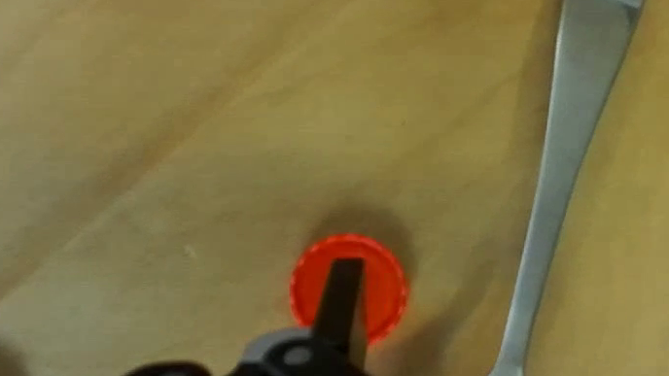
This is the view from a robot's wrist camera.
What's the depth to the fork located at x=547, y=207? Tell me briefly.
8.0 inches.

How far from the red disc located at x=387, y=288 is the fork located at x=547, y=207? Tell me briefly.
It's about 2.1 inches.

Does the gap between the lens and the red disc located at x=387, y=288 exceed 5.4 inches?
yes

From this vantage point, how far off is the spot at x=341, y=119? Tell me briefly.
About 8.2 inches from the camera.

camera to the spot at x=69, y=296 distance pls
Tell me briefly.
The depth is 7.8 inches.

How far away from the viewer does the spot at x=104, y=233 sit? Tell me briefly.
That's 8.0 inches.

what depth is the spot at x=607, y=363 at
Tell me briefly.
Roughly 7.7 inches.

